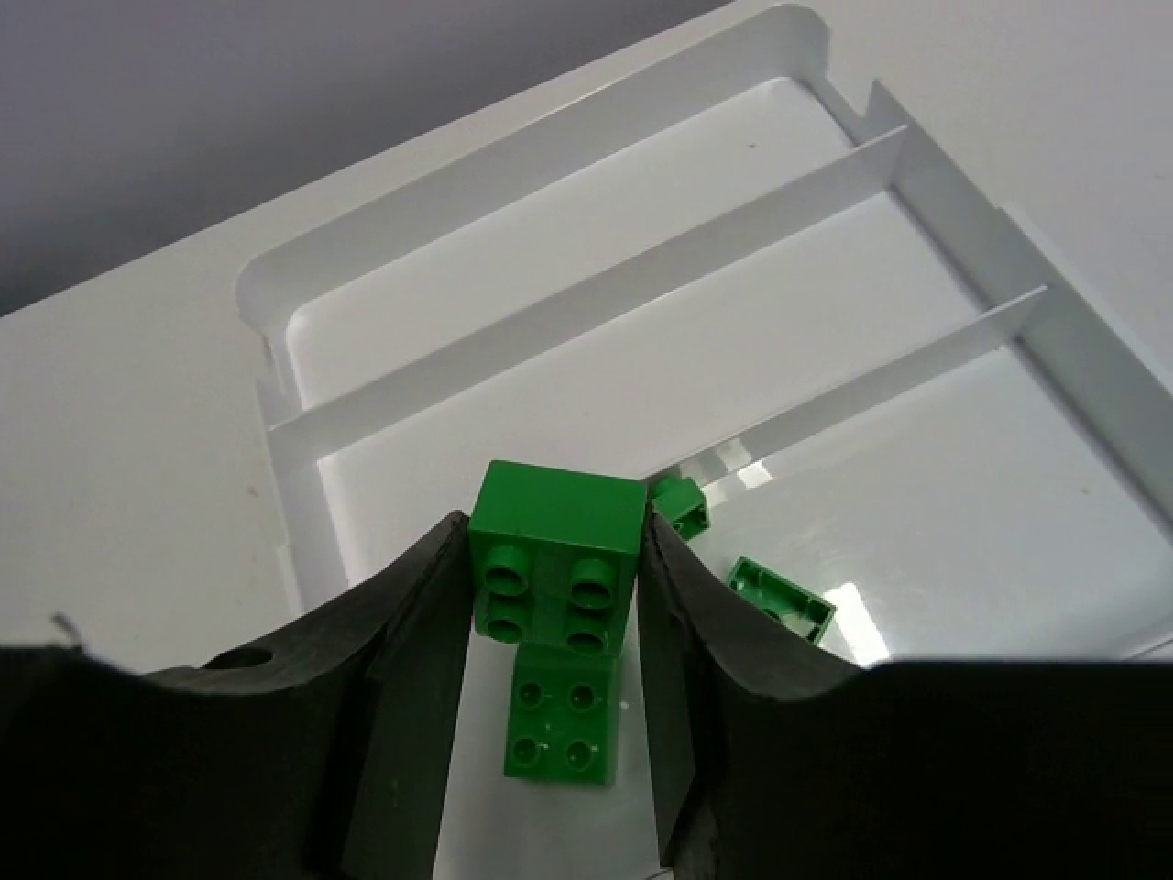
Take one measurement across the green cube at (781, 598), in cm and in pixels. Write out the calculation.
Physical size ≈ 3.2 cm
Endpoints: (733, 568), (826, 626)
Apparent size = √((826 - 733)² + (626 - 568)²) = 110 px
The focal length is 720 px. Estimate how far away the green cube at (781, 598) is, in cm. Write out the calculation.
Depth = focal length · physical size / apparent size = 720 · 3.2 / 110 = 20.9 cm
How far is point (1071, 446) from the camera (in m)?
0.23
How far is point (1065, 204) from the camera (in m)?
0.27
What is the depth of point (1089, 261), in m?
0.26
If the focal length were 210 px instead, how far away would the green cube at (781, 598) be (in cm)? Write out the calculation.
Depth = focal length · physical size / apparent size = 210 · 3.2 / 110 = 6.1 cm
